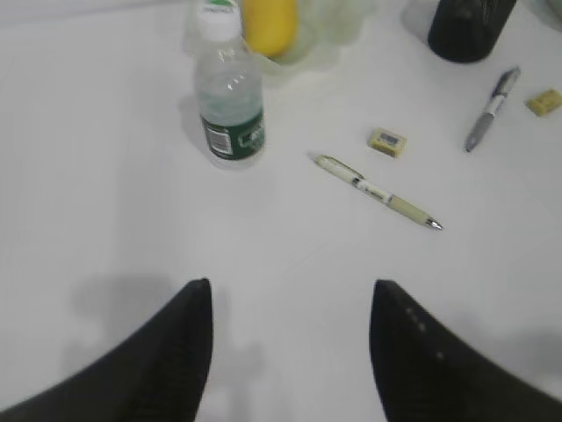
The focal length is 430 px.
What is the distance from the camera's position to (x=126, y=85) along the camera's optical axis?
0.511m

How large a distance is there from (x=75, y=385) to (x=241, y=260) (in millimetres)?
325

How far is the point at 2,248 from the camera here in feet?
1.329

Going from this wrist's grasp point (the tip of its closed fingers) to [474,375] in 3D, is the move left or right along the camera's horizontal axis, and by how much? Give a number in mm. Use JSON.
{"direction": "right", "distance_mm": 30}

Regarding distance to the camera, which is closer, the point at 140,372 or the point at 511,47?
the point at 140,372

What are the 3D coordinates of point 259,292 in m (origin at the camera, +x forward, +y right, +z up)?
(0.378, -0.019, -0.085)

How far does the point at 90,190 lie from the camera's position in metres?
0.436

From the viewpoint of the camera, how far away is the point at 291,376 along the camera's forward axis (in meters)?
0.343

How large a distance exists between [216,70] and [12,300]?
0.871 feet

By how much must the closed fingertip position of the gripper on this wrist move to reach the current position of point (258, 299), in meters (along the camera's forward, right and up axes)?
(0.255, -0.022, -0.055)

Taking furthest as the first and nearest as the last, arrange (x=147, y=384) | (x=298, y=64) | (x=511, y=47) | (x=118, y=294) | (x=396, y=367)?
(x=511, y=47) → (x=298, y=64) → (x=118, y=294) → (x=396, y=367) → (x=147, y=384)

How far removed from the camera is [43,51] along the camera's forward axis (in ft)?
1.787

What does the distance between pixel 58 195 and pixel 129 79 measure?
6.51 inches

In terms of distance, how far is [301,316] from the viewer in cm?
36.7

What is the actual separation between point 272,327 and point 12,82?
42.6 cm

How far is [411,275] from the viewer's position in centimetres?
38.3

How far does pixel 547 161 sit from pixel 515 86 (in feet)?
0.340

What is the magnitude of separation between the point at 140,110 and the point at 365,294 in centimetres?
31.7

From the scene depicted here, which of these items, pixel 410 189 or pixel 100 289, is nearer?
pixel 100 289

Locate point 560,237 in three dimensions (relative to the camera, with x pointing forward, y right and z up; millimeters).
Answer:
(399, 256, -39)

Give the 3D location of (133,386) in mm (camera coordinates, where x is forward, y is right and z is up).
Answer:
(69, -23, -30)

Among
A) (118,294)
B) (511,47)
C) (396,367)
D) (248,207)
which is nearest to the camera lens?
(396,367)

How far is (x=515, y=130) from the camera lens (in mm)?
463

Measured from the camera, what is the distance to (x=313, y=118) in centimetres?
47.9

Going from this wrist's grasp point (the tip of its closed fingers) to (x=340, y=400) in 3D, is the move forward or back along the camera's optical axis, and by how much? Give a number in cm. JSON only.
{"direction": "forward", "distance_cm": 21.4}

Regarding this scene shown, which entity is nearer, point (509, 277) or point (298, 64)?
point (509, 277)

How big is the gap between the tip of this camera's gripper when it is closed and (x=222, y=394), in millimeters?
253
